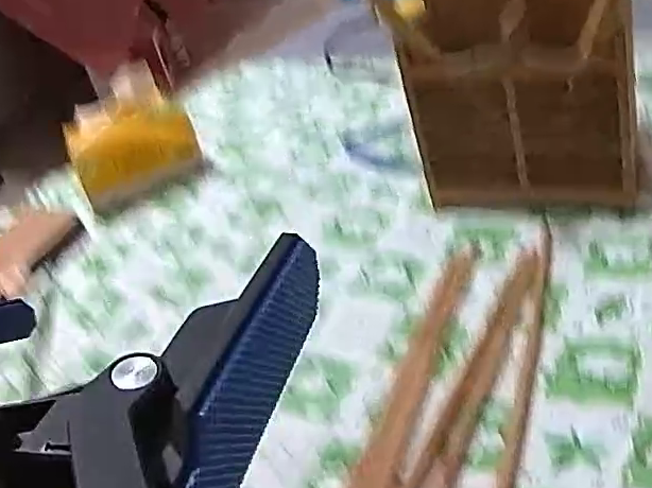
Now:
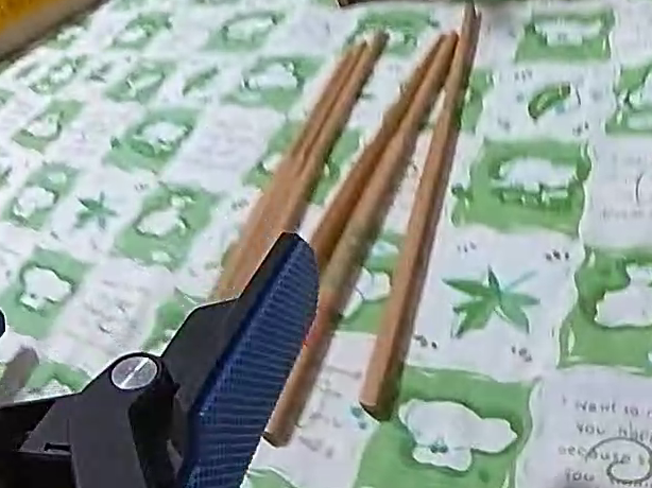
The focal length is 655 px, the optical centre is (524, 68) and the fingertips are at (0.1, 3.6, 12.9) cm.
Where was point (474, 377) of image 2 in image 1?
out of view
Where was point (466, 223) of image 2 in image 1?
[555, 397]
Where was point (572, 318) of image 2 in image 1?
[630, 462]
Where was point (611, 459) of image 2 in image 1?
out of view
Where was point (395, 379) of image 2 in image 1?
out of view
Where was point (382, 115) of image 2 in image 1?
[484, 313]
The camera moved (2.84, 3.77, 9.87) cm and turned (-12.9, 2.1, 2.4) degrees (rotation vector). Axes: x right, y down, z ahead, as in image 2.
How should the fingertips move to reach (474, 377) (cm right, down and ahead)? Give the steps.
Match in image 1: out of view, so can't triangulate
Estimated depth ≈ 16.7 cm
Right of the camera ≈ -1.4 cm
Down from the camera ≈ 8.6 cm
Offset = (right, down, depth) - fingertips = (-1.4, 8.6, 16.7) - (0.1, 3.6, 12.9) = (-1.5, 5.0, 3.8) cm
Is that point where the fingertips would close? no
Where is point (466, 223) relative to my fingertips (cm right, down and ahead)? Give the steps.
Match in image 1: (555, 397)
Lens distortion: too large to triangulate
Estimated depth ≈ 21.6 cm
Right of the camera = (x - centre x) × depth / focal length = (466 - 524) × 21.6 / 655 = -1.9 cm
Down from the camera = (y - centre y) × depth / focal length = (223 - 68) × 21.6 / 655 = 5.1 cm
Offset = (right, down, depth) - fingertips = (-1.9, 5.1, 21.6) - (0.1, 3.6, 12.9) = (-2.0, 1.5, 8.7) cm
Is that point where the fingertips would close? no
